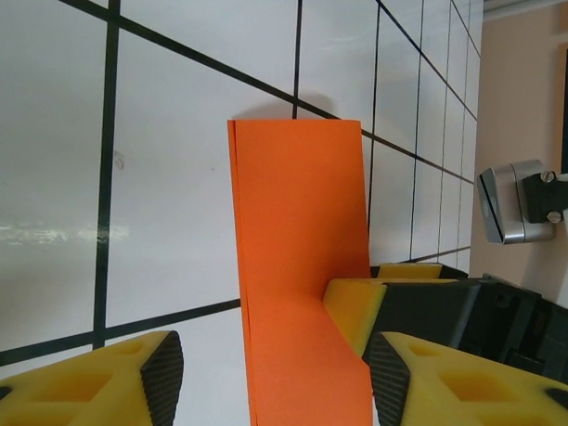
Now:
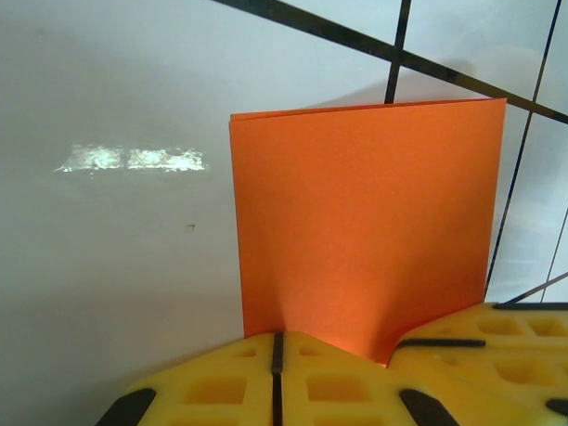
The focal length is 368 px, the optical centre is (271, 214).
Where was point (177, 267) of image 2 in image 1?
[204, 189]
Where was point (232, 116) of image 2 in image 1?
[228, 120]
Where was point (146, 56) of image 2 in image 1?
[194, 88]
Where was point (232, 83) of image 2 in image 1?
[225, 104]
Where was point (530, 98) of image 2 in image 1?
[370, 131]
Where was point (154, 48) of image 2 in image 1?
[197, 85]
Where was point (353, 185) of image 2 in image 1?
[280, 160]
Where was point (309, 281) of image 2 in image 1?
[264, 211]
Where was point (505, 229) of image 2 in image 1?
[371, 212]
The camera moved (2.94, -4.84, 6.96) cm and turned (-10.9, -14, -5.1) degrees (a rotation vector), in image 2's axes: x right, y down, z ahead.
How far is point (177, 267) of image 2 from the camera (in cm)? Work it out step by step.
In image 1: (204, 189)
Lens distortion: small
Without the rotation = (204, 189) rotated by (10.9, 14, 5.1) degrees = (300, 115)
Disparity in y = 115 - 267 = -152 px
Pixels from centre = 115 - 214 = -99 px
Depth = (focal length · move down - pixels from centre · move ahead) / disparity = (368 · (-4.84) - (-99) · 6.96) / (-152) = (-1781.12 - (-689.04)) / (-152) = -1092.08 / (-152) = 7.2 cm
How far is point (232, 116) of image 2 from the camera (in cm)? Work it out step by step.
In image 1: (228, 120)
Lens distortion: small
Without the rotation = (228, 120) rotated by (10.9, 14, 5.1) degrees = (331, 40)
Disparity in x = 331 - 232 = 99 px
Pixels from centre = 331 - 271 = 60 px
Depth = (focal length · move right - pixels from centre · move ahead) / disparity = (368 · 2.94 - 60 · 6.96) / 99 = (1081.92 - 417.6) / 99 = 664.32 / 99 = 6.7 cm
